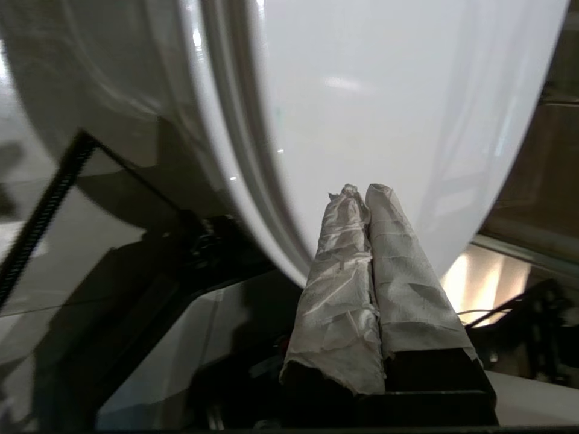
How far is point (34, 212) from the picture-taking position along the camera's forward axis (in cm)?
55.0

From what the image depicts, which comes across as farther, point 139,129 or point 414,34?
point 139,129

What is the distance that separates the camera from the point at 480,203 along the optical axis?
354mm

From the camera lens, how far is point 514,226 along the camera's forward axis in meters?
1.336

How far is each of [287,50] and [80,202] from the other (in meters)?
0.494

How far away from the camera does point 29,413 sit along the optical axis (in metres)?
0.610

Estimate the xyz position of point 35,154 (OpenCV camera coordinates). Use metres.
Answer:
(-0.329, -0.081, 0.537)

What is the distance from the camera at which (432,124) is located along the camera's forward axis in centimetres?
27.0

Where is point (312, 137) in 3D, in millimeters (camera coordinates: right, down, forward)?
(12, -42, 208)

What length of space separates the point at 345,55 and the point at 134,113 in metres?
0.471

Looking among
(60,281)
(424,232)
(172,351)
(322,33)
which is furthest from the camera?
(60,281)

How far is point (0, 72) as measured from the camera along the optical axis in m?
0.502

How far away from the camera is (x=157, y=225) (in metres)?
0.652

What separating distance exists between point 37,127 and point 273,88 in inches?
18.58

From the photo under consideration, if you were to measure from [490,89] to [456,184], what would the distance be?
8.1 centimetres

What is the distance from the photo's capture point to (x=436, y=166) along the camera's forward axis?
287 mm

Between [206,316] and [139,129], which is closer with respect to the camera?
[206,316]

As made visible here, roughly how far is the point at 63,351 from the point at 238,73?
0.600 meters

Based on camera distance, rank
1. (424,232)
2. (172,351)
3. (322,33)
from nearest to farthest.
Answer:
(322,33) < (424,232) < (172,351)

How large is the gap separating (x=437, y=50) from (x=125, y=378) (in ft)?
1.379

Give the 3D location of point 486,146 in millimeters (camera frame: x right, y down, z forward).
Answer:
(171, -62, 326)

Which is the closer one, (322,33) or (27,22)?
(322,33)

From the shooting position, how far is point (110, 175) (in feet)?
1.944
